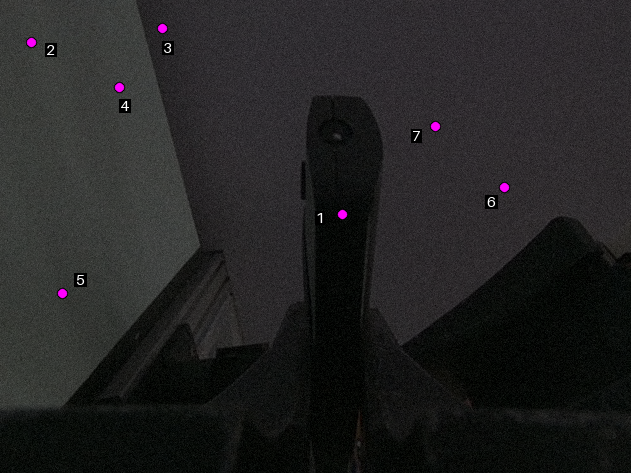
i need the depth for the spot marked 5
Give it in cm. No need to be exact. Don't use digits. Forty-two centimetres
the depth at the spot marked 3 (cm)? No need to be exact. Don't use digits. Seventy centimetres
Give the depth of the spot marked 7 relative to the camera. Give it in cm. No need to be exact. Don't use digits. Seventy-two centimetres
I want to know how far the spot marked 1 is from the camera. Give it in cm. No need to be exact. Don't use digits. Eight centimetres
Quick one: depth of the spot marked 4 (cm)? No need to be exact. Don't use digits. Fifty-six centimetres
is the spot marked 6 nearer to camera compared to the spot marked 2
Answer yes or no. No
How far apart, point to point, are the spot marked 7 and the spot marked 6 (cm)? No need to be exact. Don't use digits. Fourteen centimetres
